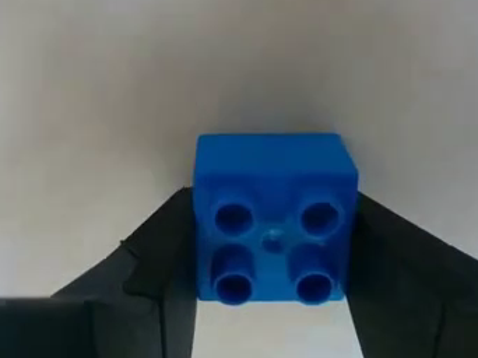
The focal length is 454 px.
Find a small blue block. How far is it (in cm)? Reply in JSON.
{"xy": [273, 216], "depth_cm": 8.8}
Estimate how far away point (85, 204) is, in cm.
11.6
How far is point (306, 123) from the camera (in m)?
0.10
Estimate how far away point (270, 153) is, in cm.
9.4
